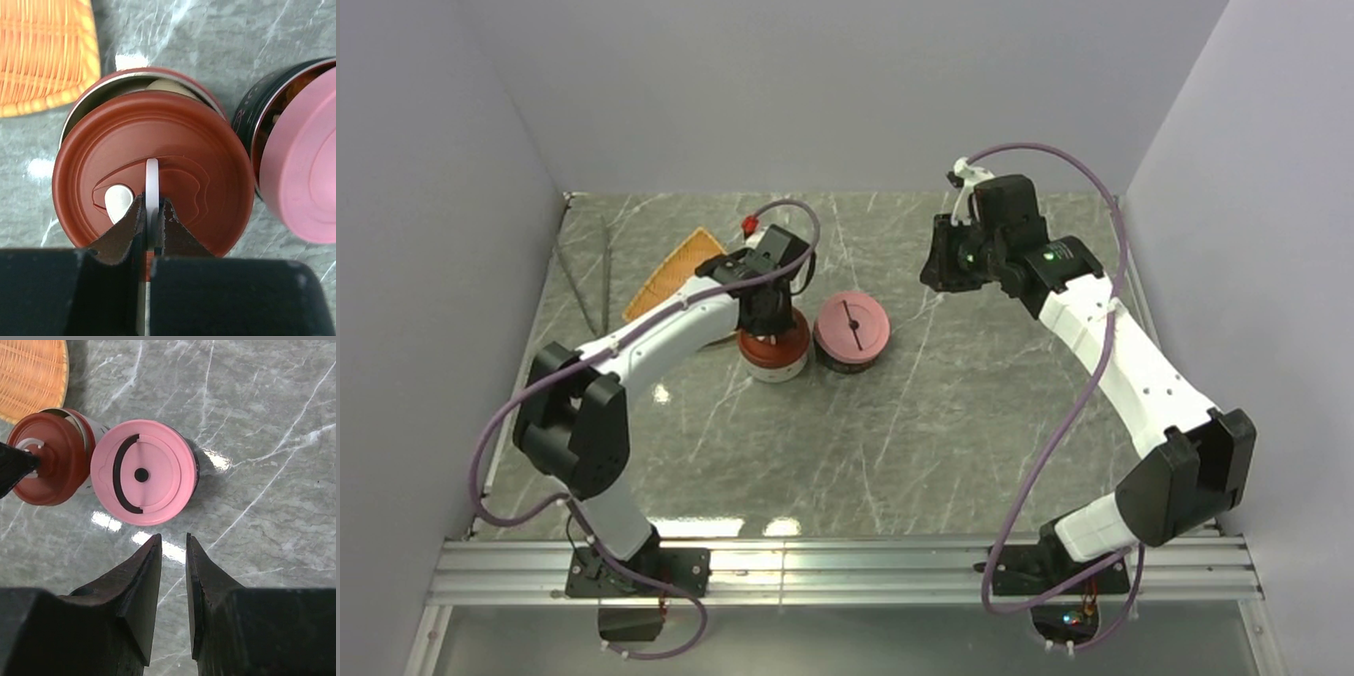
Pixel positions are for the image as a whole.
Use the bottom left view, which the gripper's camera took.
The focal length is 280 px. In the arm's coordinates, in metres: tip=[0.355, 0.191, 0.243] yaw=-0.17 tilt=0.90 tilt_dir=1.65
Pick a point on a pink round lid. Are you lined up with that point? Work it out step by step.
Pink round lid: pixel (142, 473)
Spot straight below the gripper: (233, 518)
Offset right in the picture ≈ -0.091 m
Offset up in the picture ≈ 0.054 m
Picture right, in the arm's axes = (cos(yaw), sin(yaw)) = (cos(-0.17), sin(-0.17)) = (0.986, -0.169)
Picture up, in the arm's axes = (-sin(yaw), cos(yaw)) = (0.169, 0.986)
Move = offset right * picture right + offset up * picture up = -0.091 * (0.986, -0.169) + 0.054 * (0.169, 0.986) = (-0.081, 0.069) m
New position = tip + move = (0.355, 0.191) + (-0.081, 0.069) = (0.274, 0.260) m
Distance to move = sqrt((-0.081)^2 + 0.069^2) = 0.106 m
Lined up (within 0.02 m)? 0.106 >= 0.02, so no
